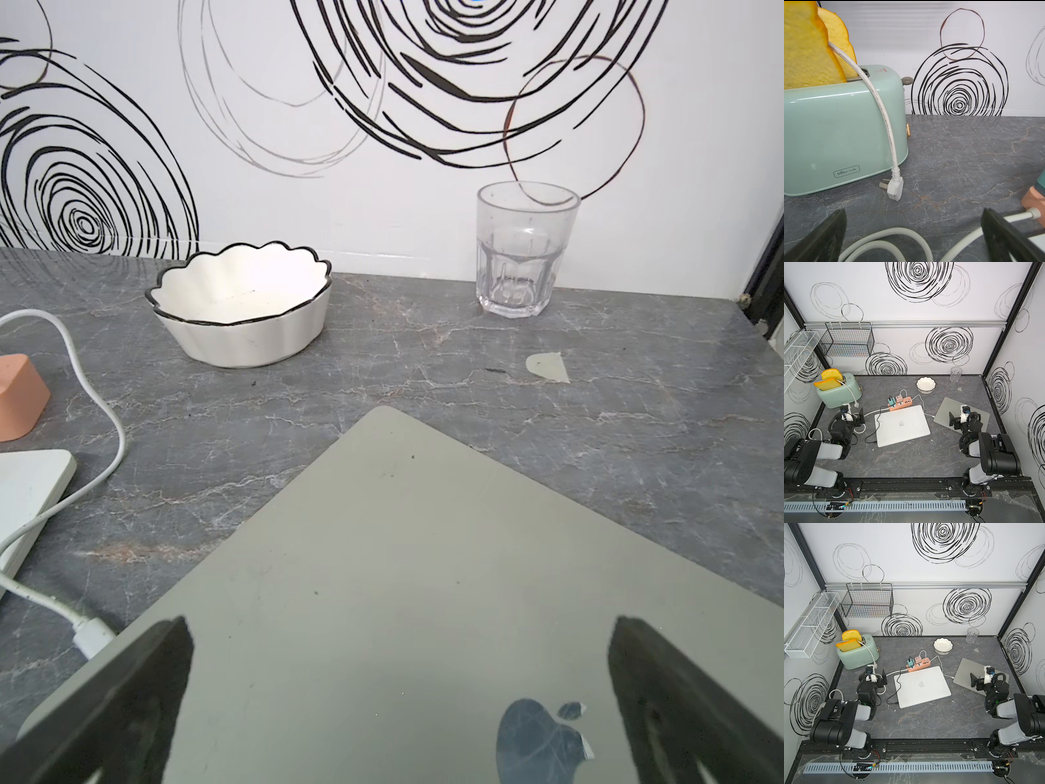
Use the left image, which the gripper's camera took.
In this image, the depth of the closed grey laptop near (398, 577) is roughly 20 centimeters.
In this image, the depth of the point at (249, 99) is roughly 44 centimeters.
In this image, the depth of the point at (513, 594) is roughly 19 centimeters.
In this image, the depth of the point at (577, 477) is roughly 25 centimeters.
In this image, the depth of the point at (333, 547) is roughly 21 centimeters.
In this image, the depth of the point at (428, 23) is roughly 38 centimeters.
